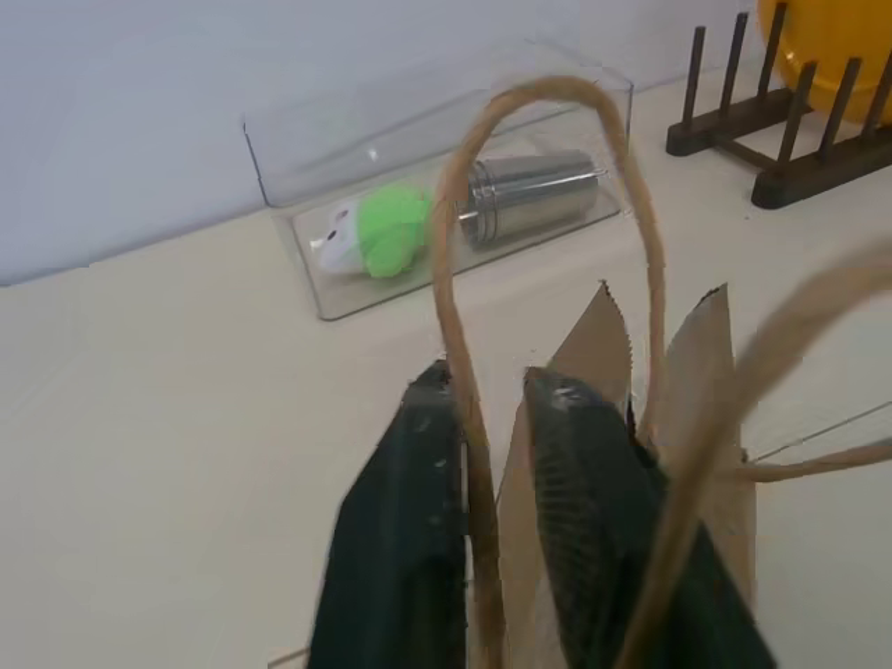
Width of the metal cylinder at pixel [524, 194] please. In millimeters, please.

around 49 mm

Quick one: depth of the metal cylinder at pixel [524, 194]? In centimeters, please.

around 37.2 cm

